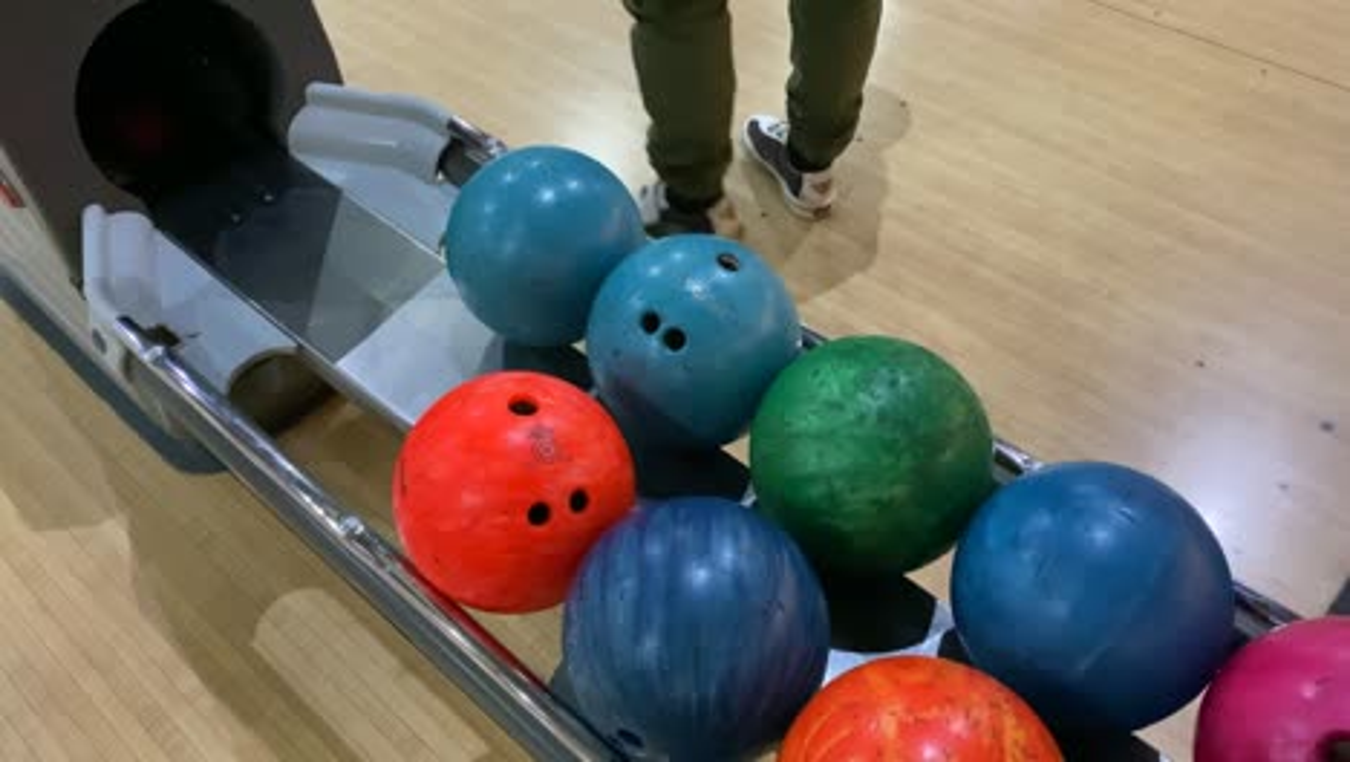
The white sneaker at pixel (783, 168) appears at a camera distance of 2.42 meters.
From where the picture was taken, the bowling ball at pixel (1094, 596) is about 1.35 meters away.
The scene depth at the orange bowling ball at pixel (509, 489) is 1.45 meters.
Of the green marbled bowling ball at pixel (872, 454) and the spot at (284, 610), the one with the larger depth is the spot at (284, 610).
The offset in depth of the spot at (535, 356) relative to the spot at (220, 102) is -0.40 meters.
